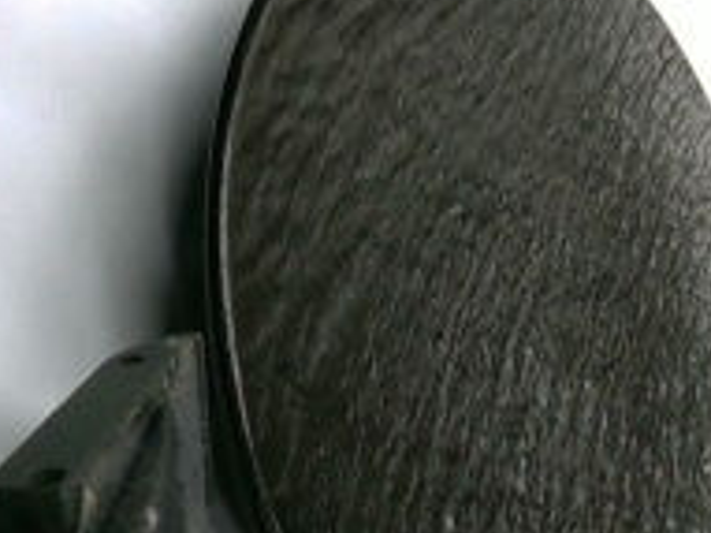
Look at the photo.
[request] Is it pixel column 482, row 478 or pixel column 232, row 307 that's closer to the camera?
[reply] pixel column 232, row 307
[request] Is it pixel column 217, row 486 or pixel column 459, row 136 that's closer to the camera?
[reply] pixel column 217, row 486
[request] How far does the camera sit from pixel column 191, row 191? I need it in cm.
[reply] 14.0 centimeters
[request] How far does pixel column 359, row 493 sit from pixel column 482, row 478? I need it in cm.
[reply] 3.8 centimeters
